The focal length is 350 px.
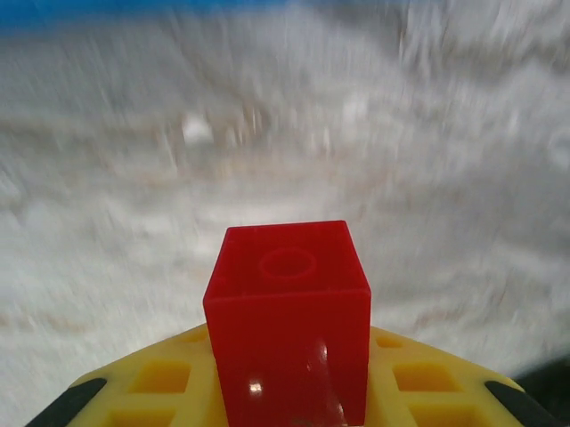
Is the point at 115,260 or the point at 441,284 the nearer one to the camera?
the point at 115,260

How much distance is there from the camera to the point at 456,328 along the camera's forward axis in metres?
0.33

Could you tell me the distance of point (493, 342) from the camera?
1.136ft

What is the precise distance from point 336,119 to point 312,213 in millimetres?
80

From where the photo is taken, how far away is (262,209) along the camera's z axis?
27.9 centimetres

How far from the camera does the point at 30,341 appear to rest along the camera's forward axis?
0.24m

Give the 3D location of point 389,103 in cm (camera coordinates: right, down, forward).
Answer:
(8.7, -9.6, 30.3)

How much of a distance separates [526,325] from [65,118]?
45.4 cm

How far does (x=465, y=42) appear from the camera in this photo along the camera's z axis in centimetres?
32.1

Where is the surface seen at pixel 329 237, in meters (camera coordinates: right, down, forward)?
(0.009, 0.005, 0.082)

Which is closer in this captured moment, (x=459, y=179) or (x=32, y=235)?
(x=32, y=235)

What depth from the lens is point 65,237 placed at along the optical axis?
24.3 centimetres

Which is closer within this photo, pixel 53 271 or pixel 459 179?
pixel 53 271

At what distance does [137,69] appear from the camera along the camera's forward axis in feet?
0.82

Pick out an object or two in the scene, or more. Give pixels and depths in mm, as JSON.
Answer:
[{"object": "red brick", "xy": [287, 320], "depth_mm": 65}]

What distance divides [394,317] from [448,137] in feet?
0.56

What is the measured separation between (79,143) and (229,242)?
0.709 ft

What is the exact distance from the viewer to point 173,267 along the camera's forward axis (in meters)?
0.26
